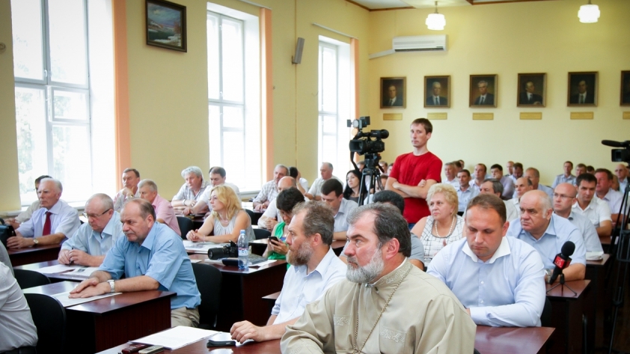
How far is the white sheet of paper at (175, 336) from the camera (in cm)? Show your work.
Edges: (133, 341), (217, 332)
Actual size parallel to the image plane ≈ 36.4 cm
Size in the image = √((217 − 133)² + (341 − 332)²) = 84 px
Focal length ≈ 640 px
Depth = focal length × actual size / size in the image = 640 × 36.4 / 84 = 277.3 cm
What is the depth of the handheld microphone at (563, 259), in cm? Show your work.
Edges: (567, 241), (554, 282)
Actual size parallel to the image plane ≈ 24.7 cm
Size in the image = √((567 − 554)² + (282 − 241)²) = 43 px
Depth = focal length × actual size / size in the image = 640 × 24.7 / 43 = 367.6 cm
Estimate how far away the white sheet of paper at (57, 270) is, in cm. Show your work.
Edges: (42, 273), (77, 266)
Actual size parallel to the image plane ≈ 25.3 cm
Size in the image = √((77 − 42)² + (273 − 266)²) = 36 px
Depth = focal length × actual size / size in the image = 640 × 25.3 / 36 = 449.8 cm
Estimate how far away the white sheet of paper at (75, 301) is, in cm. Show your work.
Edges: (53, 294), (118, 294)
Actual size parallel to the image plane ≈ 35.6 cm
Size in the image = 118 − 53 = 65 px
Depth = focal length × actual size / size in the image = 640 × 35.6 / 65 = 350.5 cm
